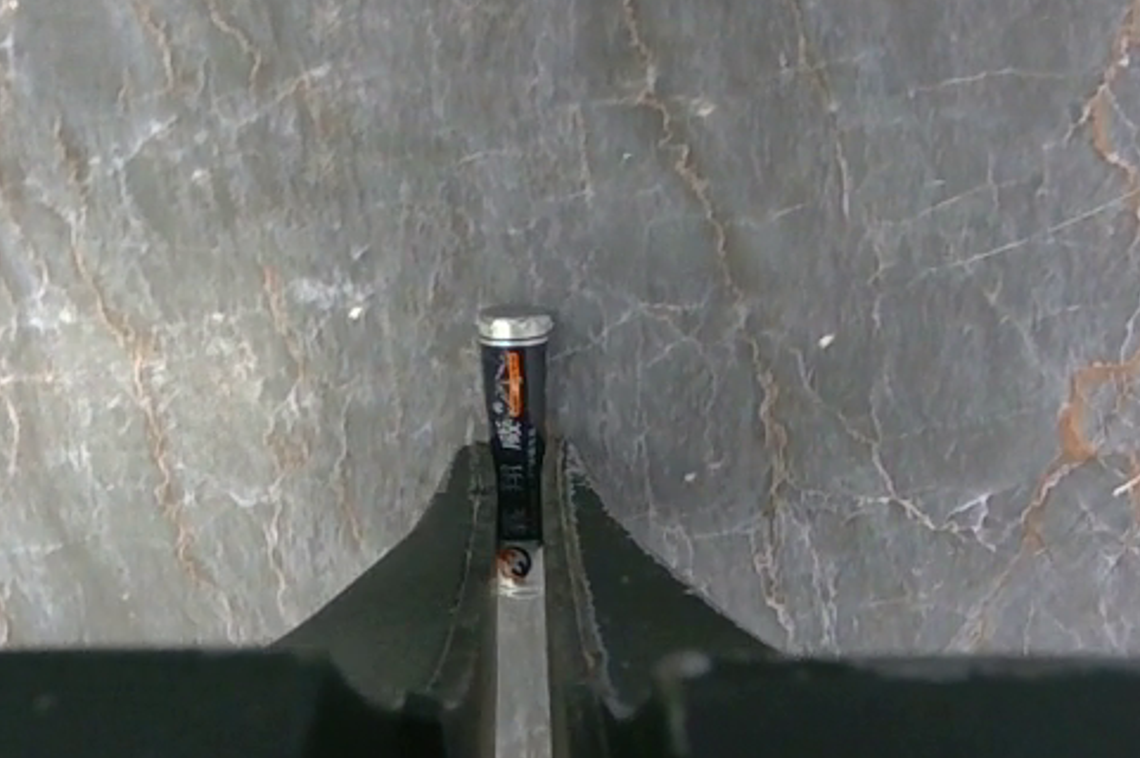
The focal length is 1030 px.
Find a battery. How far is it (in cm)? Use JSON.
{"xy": [513, 328], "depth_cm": 14.5}
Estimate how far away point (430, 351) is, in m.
0.150
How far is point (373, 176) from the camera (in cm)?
14.4
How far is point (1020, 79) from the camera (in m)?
0.150
